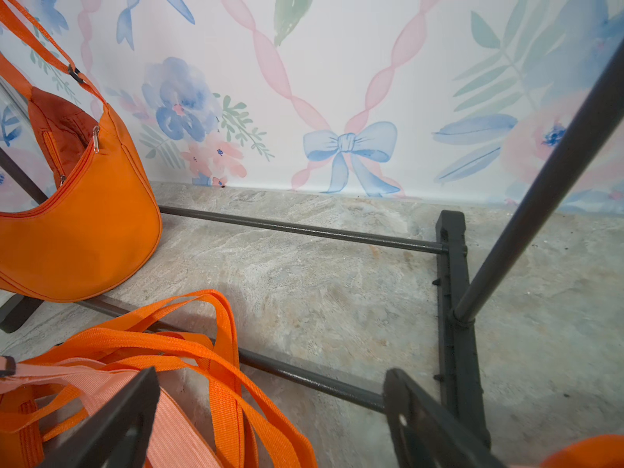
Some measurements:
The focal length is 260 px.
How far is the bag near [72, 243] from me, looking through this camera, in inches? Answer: I'd say 12.5 inches.
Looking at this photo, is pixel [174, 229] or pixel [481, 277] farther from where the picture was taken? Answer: Pixel [174, 229] is the more distant one.
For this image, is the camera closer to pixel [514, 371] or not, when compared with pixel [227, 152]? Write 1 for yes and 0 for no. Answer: 1
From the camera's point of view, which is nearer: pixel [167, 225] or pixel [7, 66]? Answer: The closer one is pixel [7, 66].
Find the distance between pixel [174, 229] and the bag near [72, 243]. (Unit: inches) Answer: Best guess: 5.8 inches.
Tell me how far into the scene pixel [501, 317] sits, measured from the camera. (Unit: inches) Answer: The camera is 12.2 inches from pixel [501, 317].
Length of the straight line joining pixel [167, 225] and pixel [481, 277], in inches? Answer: Somewhere around 17.9 inches.
